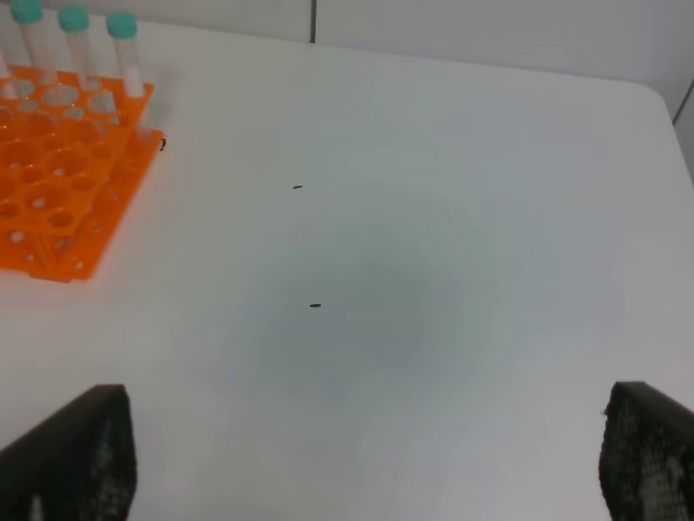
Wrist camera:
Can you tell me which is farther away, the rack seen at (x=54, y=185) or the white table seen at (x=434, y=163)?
The white table
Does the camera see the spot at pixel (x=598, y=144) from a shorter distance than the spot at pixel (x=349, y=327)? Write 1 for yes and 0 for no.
0
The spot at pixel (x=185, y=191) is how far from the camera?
21 inches
